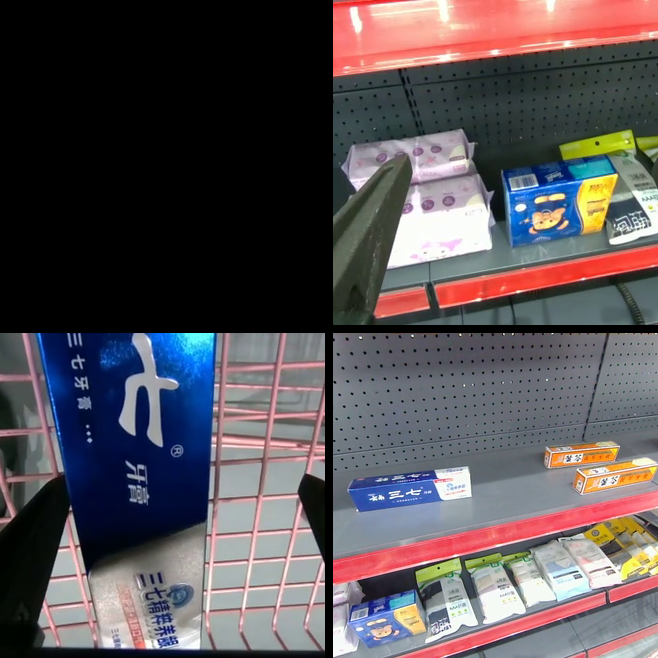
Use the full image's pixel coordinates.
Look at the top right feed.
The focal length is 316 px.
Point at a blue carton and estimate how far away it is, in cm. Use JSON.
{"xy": [559, 201], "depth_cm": 46.3}
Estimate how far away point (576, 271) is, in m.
0.535
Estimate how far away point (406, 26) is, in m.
0.192
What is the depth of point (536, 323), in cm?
84.0
